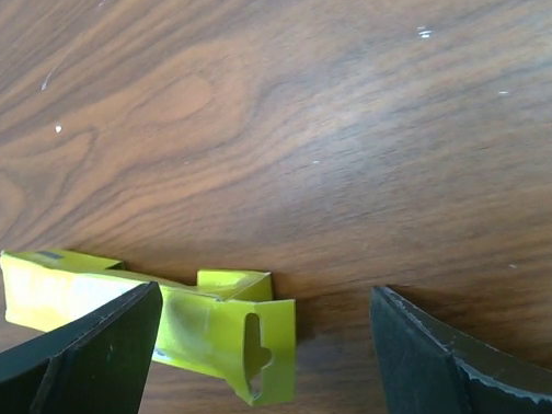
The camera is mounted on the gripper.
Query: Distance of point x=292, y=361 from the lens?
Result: about 14.1 centimeters
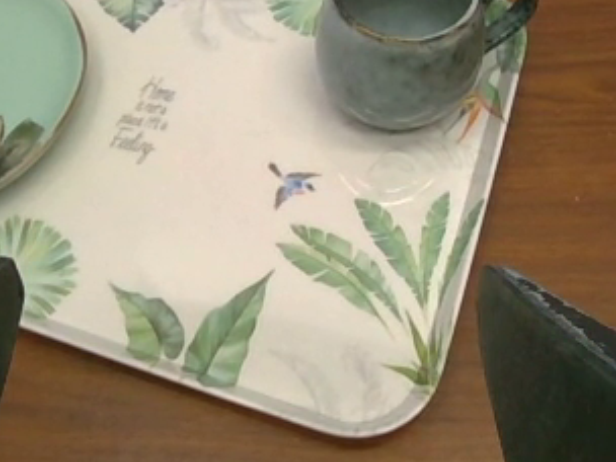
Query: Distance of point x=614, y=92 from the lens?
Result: about 49.0 centimeters
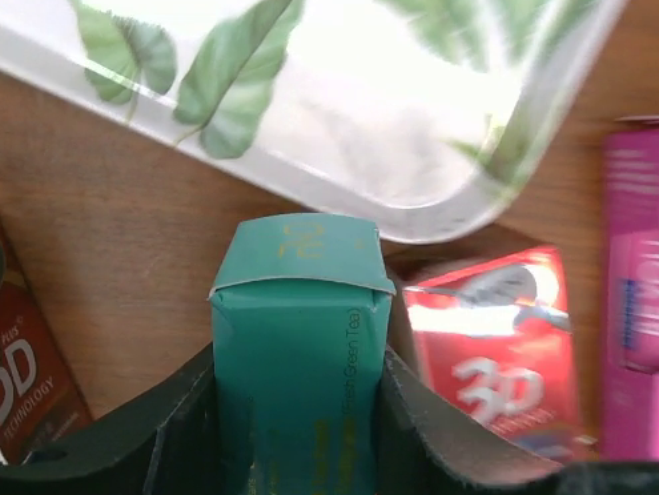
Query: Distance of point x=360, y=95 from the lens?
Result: about 19.5 centimeters
